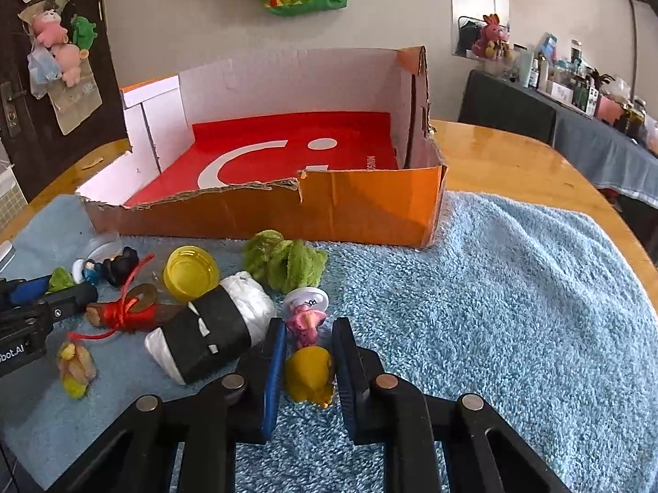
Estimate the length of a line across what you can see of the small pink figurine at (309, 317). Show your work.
Actual size ≈ 1.6 cm
Edge pixels: (288, 317), (326, 317)
Apparent size = 326 − 288 = 38 px
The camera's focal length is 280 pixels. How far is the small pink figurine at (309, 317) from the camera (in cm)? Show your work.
Distance = focal length × actual size ÷ apparent size = 280 × 1.6 ÷ 38 = 11.8 cm
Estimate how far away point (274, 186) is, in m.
0.130
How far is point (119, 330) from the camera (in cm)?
13.7
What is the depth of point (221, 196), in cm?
14.2
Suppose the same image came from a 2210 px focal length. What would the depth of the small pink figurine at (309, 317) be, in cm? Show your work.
Distance = focal length × actual size ÷ apparent size = 2210 × 1.6 ÷ 38 = 93.1 cm
